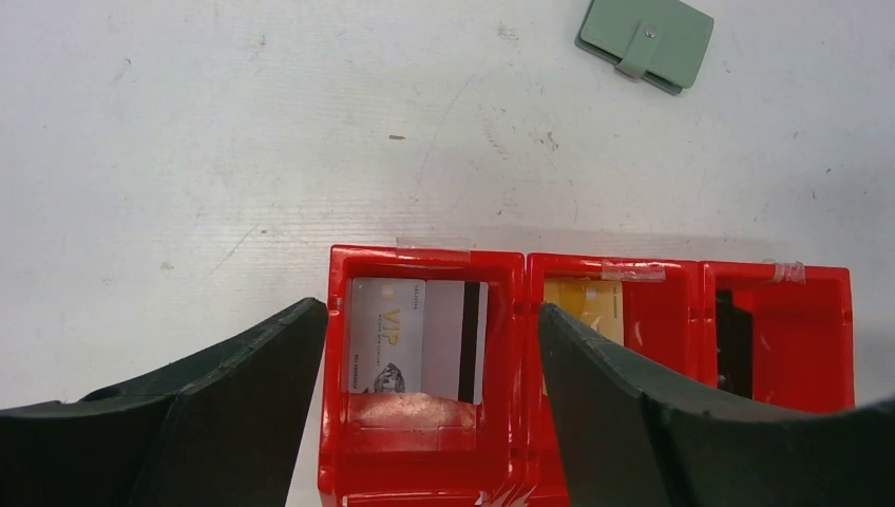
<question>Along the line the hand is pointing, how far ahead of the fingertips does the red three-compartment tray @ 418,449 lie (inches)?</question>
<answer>Estimated 1.0 in.</answer>
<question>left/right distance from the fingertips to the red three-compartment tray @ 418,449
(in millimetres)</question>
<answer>Just about 15 mm left.</answer>
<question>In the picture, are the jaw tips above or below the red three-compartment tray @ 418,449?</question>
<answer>In the picture, the jaw tips are above the red three-compartment tray @ 418,449.</answer>
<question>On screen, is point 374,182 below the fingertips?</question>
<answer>No.</answer>
